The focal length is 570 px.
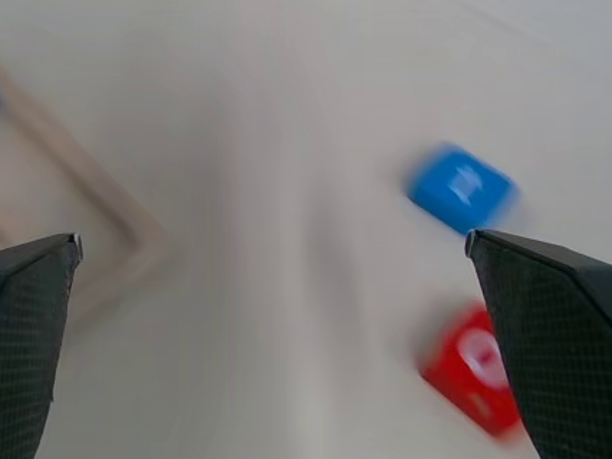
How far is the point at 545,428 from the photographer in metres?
0.084

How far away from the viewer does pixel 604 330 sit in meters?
0.070

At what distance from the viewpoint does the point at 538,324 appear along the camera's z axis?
0.085 m

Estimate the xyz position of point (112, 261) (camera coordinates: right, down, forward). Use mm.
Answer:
(-65, 11, 187)

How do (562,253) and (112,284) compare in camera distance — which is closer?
(562,253)

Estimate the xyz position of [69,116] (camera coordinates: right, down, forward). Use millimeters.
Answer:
(-96, -46, 221)

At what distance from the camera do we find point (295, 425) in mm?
172

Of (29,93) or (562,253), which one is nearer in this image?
(562,253)

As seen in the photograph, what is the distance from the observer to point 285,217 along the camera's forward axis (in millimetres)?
215

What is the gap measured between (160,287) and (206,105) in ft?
0.280

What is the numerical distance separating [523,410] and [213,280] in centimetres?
12.5

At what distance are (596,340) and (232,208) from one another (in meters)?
0.156

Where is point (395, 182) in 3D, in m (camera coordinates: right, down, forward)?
(0.035, -0.019, 0.230)

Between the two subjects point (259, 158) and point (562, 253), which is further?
point (259, 158)

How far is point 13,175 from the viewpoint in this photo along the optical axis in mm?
199

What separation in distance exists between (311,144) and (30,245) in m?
0.155

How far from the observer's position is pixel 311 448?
16.8 centimetres

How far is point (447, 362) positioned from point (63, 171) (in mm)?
149

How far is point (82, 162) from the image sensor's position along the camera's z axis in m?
0.209

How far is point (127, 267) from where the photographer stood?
191 millimetres

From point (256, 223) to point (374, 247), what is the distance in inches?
1.75
